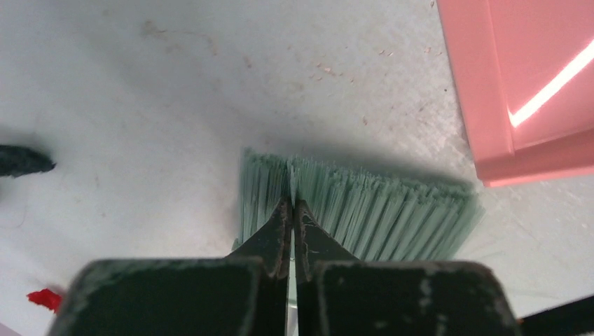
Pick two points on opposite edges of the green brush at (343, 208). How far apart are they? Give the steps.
Physical span ≈ 13.2 cm
Edge pixels: (240, 197), (475, 223)
Span in the image = √((475 − 240)² + (223 − 197)²) = 236 px
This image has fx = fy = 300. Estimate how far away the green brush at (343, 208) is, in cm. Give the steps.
Distance from the camera = focal length × physical span ÷ span in the image = 300 × 13.2 ÷ 236 = 16.8 cm
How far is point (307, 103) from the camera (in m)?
0.147
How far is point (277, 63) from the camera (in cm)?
14.0
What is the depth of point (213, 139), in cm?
17.0
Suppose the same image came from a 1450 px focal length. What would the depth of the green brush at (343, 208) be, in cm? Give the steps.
Distance from the camera = focal length × physical span ÷ span in the image = 1450 × 13.2 ÷ 236 = 81.1 cm
